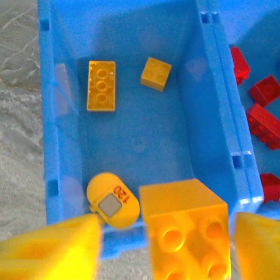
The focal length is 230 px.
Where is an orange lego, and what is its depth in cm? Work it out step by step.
Location: (186, 228)
Endpoints: (147, 236), (228, 227)
Span in the image = sqrt((228 - 147)**2 + (236 - 227)**2) = 81 px
Actual span ~ 3.2 cm
Depth = focal length * actual span / span in the image = 230 * 3.2 / 81 = 9.1 cm
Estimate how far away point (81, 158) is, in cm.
24.1
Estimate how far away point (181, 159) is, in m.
0.290
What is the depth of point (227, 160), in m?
0.189
